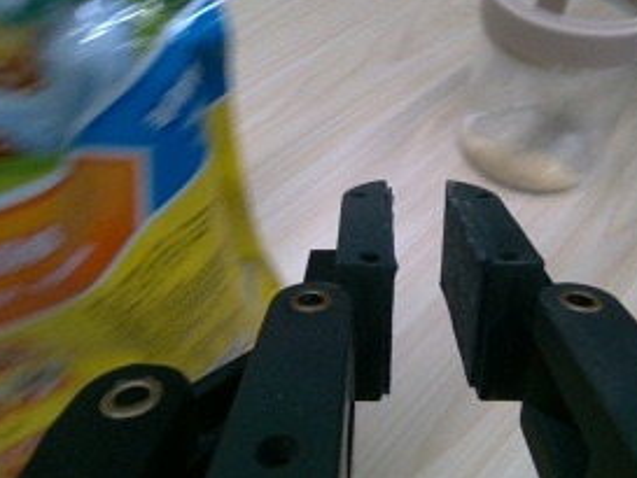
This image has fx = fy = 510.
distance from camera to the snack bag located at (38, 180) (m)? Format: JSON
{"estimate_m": 0.104}
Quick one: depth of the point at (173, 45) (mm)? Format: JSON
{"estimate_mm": 115}
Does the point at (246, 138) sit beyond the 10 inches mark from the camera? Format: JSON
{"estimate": true}
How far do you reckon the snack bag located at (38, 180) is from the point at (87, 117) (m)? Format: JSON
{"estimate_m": 0.015}
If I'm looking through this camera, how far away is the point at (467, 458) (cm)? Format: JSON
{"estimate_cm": 18.3}
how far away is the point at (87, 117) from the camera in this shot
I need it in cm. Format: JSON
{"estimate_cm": 10.7}
